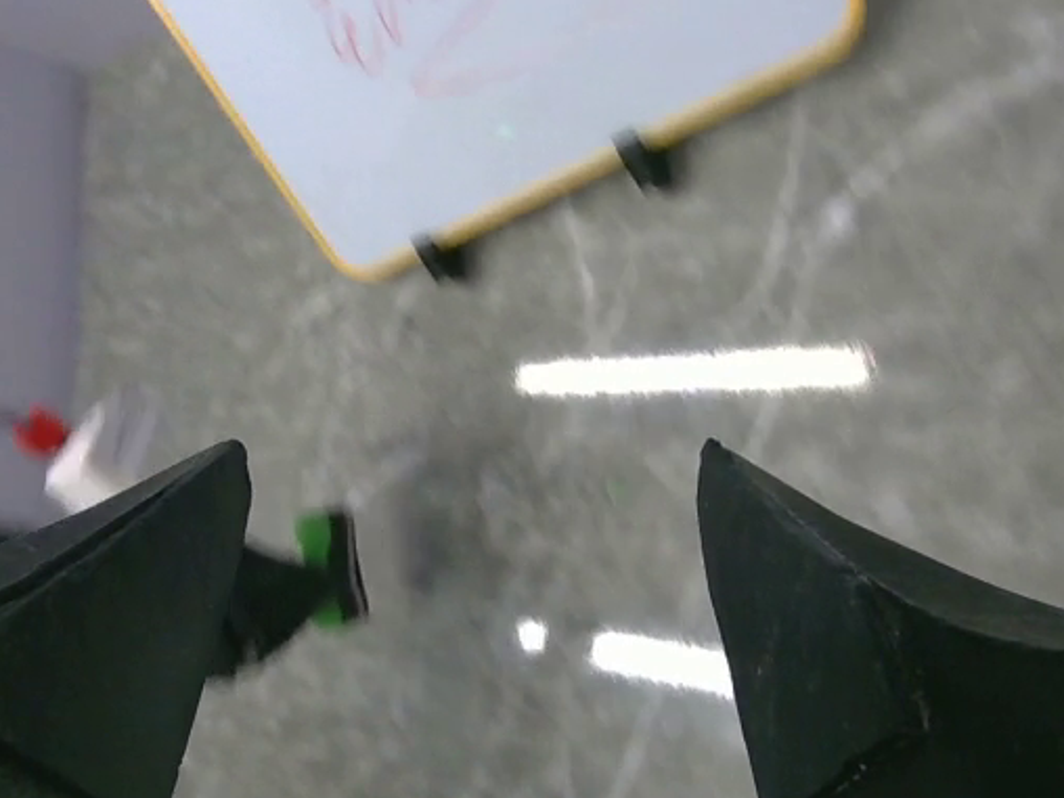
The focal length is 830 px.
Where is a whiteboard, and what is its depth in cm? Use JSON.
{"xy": [501, 53], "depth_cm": 43.4}
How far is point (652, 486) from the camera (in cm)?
44.5
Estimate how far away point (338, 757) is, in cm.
57.0
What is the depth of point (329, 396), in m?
0.598
